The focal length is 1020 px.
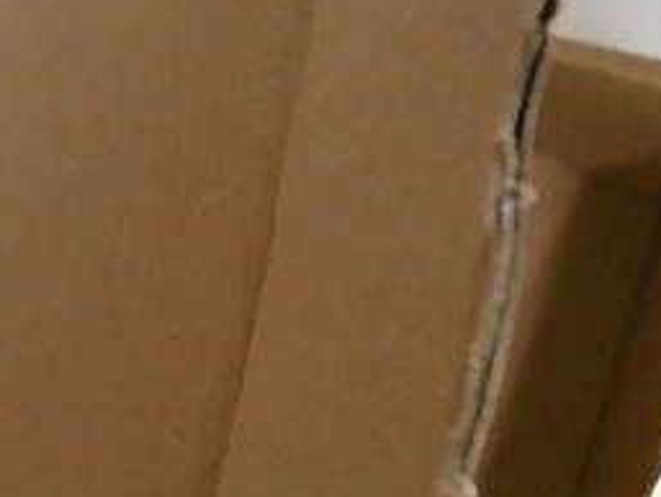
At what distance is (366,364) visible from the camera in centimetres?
6.3

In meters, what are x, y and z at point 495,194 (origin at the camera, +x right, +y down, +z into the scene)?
(0.009, -0.003, 0.056)

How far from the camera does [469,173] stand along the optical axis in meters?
0.058

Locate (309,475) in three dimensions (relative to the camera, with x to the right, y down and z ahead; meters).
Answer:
(-0.001, 0.014, 0.065)

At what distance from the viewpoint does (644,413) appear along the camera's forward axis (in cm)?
22.5

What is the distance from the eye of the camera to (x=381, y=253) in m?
0.064

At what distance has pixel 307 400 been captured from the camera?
0.221ft

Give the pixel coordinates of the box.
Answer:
[135,258]

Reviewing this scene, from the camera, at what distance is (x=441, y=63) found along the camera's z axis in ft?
0.203

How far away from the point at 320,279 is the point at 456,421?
0.058 feet

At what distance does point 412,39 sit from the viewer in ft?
0.214

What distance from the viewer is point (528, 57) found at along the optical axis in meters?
0.056
